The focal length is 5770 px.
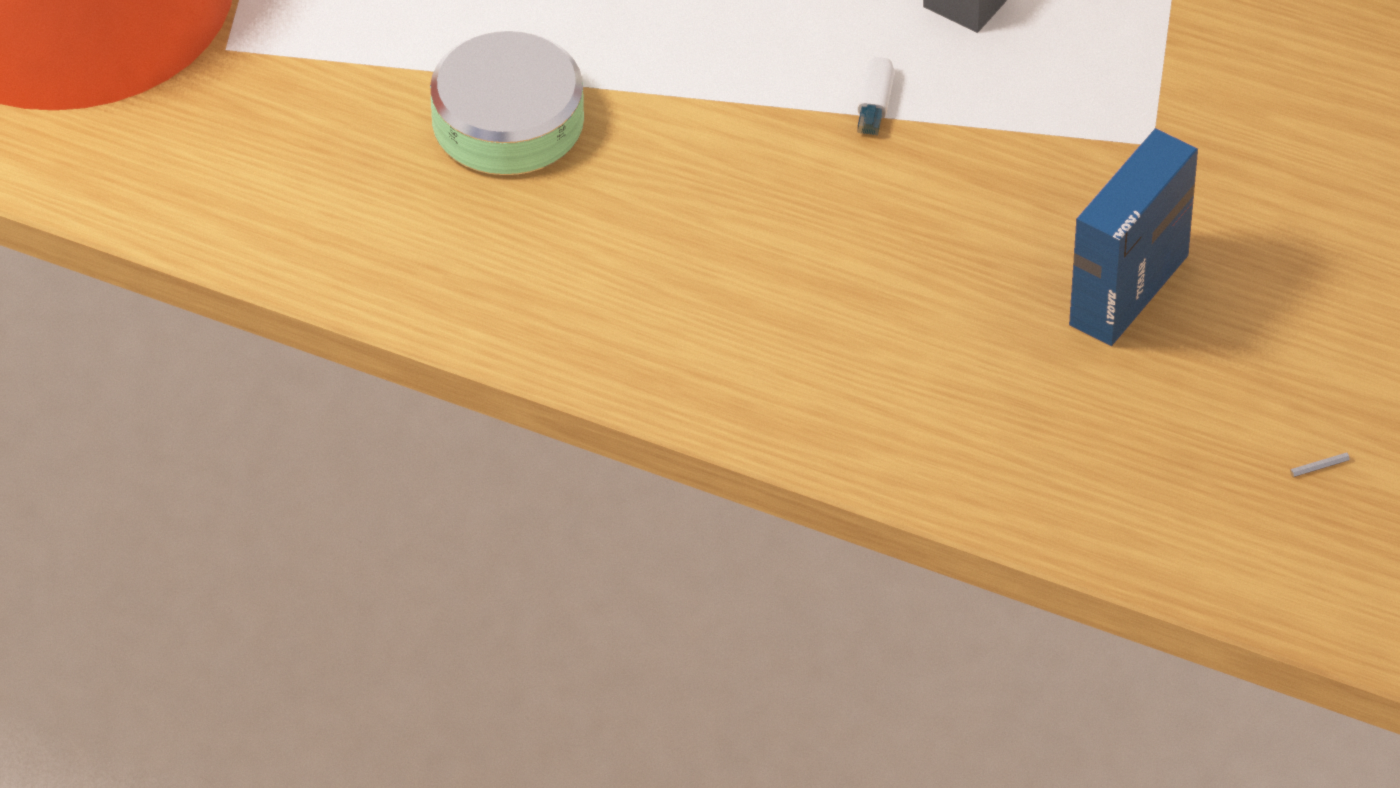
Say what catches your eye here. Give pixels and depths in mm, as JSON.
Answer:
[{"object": "can", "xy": [507, 102], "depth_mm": 3192}]

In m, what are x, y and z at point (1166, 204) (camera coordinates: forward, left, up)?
(3.093, -0.250, 0.102)

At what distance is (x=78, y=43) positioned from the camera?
3197mm

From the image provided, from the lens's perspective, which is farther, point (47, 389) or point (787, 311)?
point (47, 389)

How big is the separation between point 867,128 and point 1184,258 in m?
0.20

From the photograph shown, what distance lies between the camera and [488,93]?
10.489 feet

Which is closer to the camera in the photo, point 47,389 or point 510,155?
point 510,155

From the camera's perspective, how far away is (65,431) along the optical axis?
4.00m

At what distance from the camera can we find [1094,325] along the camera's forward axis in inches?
122.72

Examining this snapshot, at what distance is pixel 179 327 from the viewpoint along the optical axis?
4.07 m

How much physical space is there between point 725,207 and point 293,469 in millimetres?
860

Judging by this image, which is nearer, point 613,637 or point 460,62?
point 460,62

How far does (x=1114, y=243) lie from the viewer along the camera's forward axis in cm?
305.9

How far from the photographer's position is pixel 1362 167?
126.22 inches

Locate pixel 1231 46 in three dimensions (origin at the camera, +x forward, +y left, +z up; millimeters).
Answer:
(3266, -301, 197)

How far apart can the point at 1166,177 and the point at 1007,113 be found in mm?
174

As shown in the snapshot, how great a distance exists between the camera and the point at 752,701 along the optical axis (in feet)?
12.63

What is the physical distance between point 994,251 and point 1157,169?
0.404 feet
